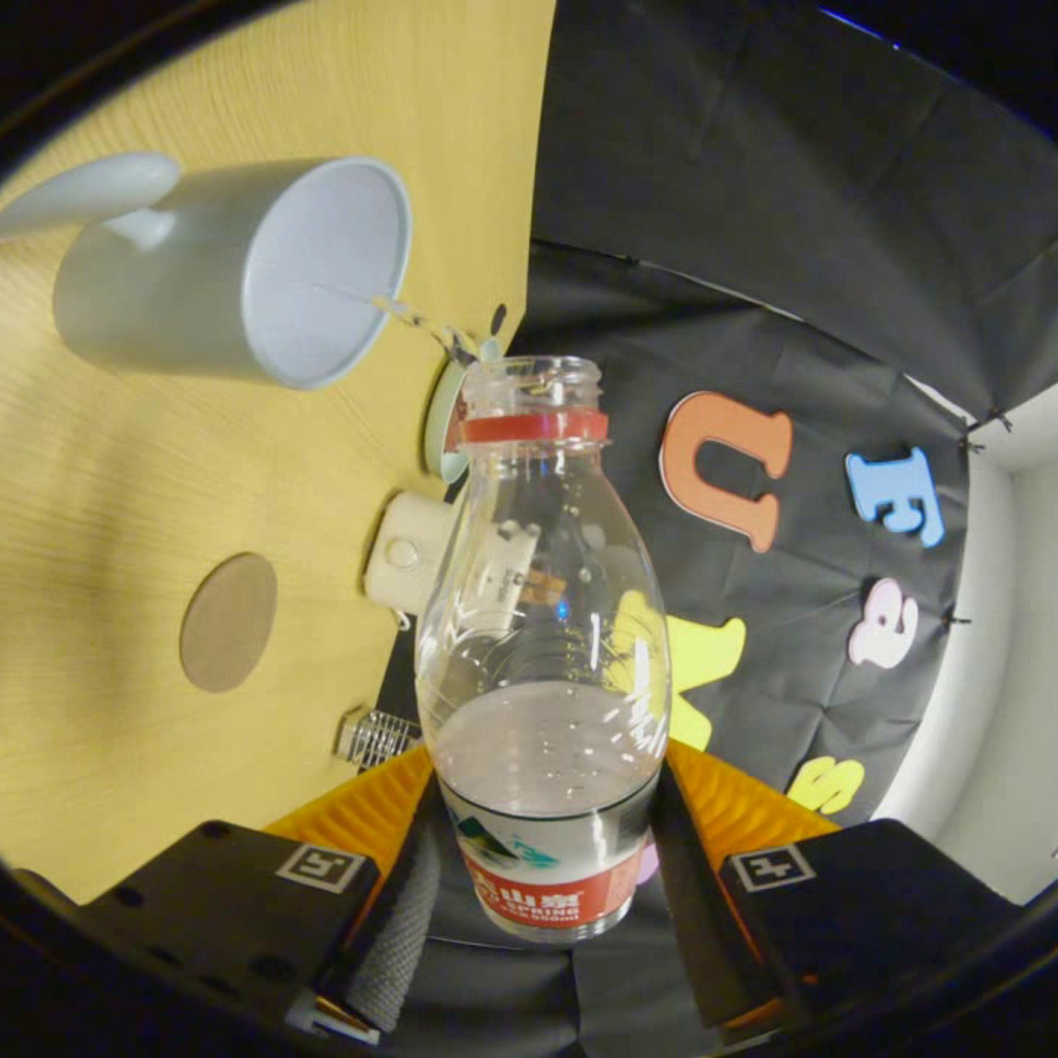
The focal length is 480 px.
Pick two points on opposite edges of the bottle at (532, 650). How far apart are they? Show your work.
Real span ≈ 5.4 cm
Opposite edges: (418, 650), (669, 650)
Apparent span = 669 − 418 = 251 px
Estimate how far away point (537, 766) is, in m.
0.090
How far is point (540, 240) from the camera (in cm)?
86.6
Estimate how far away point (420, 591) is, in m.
0.459
